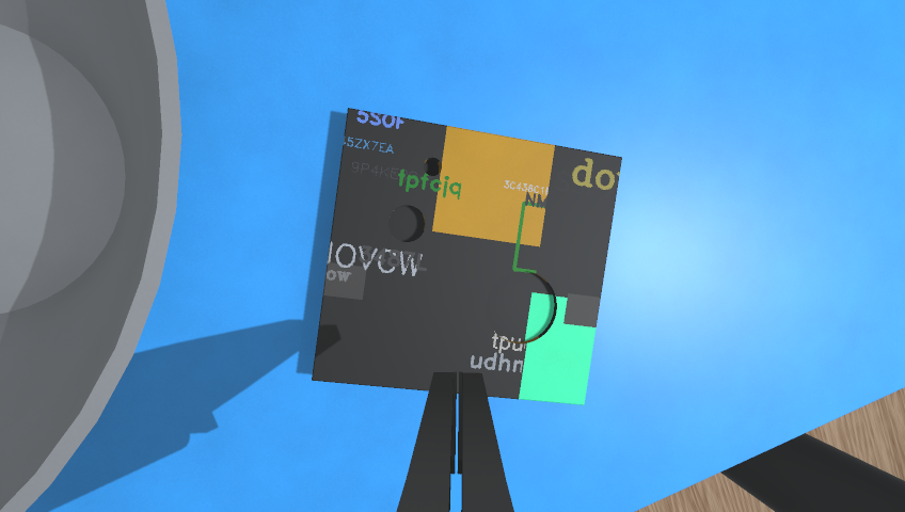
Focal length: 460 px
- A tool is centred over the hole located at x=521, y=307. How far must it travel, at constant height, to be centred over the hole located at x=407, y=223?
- Approximately 65 mm
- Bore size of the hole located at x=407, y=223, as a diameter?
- Approximately 16 mm
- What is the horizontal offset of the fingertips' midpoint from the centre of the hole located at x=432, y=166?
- Approximately 73 mm
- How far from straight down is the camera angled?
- Approximately 9 degrees
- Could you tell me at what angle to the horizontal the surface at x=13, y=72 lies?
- Approximately 0 degrees
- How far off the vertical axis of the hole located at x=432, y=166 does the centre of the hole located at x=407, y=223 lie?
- Approximately 27 mm
